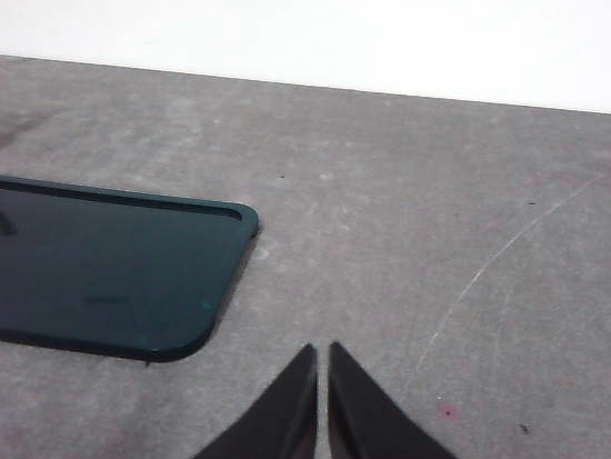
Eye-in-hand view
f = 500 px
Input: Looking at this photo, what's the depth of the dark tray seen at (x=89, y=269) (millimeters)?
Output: 329 millimeters, roughly.
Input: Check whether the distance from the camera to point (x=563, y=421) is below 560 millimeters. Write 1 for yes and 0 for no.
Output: 1
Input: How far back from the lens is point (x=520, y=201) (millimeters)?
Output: It's roughly 440 millimeters from the lens.
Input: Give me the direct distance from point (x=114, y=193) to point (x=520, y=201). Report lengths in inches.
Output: Best guess: 13.6 inches.
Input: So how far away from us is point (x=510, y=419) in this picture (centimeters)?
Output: Estimated at 24.4 centimeters.
